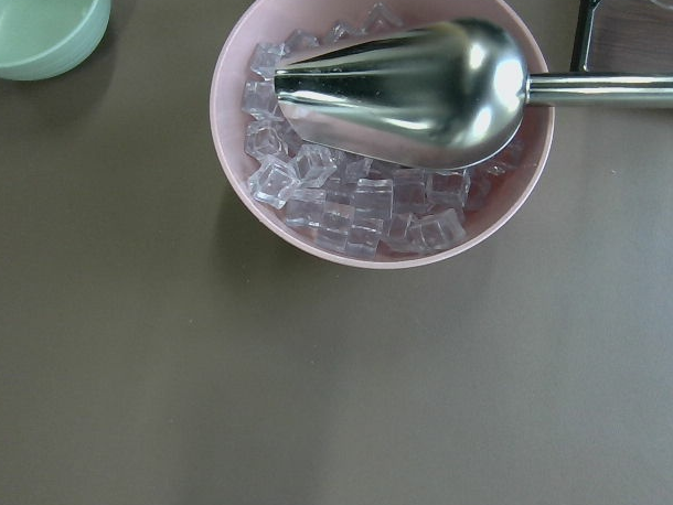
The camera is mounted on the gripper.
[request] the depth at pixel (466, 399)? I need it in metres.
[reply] It's about 0.356 metres away.
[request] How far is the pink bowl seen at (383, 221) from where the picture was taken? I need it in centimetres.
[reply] Roughly 32.5 centimetres.
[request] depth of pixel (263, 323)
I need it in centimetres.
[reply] 36.7 centimetres.
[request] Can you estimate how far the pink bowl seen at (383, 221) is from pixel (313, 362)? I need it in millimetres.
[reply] 114 millimetres
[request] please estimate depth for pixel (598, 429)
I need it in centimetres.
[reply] Maybe 35.1 centimetres.
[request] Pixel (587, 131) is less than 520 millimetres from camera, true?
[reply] yes
